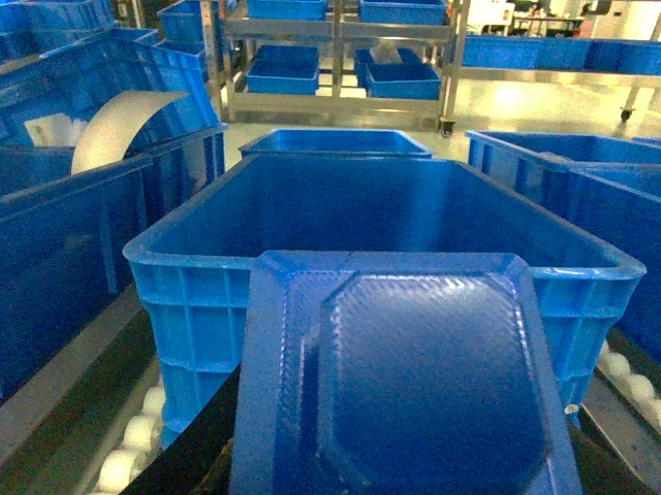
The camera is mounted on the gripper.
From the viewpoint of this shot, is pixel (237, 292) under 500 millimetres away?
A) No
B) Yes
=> B)
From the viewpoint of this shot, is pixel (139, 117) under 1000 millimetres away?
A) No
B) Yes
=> B)
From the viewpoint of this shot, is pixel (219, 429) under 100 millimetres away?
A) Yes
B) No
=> A)
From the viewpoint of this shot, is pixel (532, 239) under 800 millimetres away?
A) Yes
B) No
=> A)
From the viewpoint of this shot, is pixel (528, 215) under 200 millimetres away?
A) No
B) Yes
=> A)
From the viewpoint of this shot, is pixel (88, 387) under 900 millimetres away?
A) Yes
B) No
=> A)
